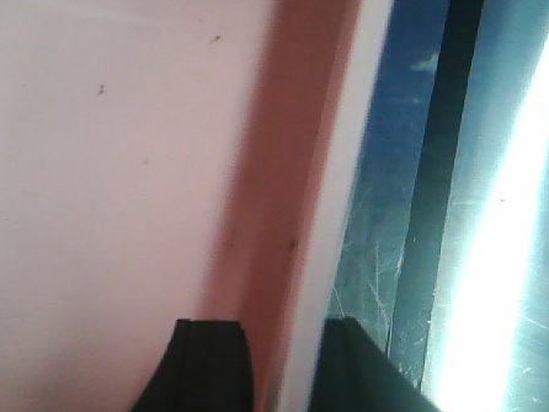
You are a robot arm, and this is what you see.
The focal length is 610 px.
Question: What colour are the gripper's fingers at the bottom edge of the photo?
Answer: Black

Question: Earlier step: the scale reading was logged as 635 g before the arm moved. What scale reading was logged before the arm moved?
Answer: 635 g

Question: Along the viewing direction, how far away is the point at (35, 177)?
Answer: 19.1cm

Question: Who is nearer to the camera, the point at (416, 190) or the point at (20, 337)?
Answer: the point at (20, 337)

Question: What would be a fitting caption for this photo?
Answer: Gripper close to a pale-rimmed surface

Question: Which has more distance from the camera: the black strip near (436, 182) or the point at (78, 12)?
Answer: the black strip near (436, 182)

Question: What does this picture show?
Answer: A blurry close-up shows a smooth pinkish surface with a pale rim on the left, a scratched bluish surface with a dark strip and bright glare on the right, and gripper tips at the bottom.

